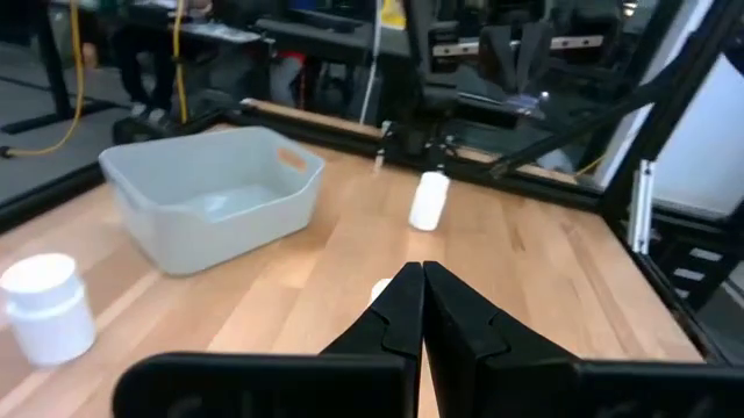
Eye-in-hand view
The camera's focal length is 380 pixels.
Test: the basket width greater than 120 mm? yes
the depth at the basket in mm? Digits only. 479
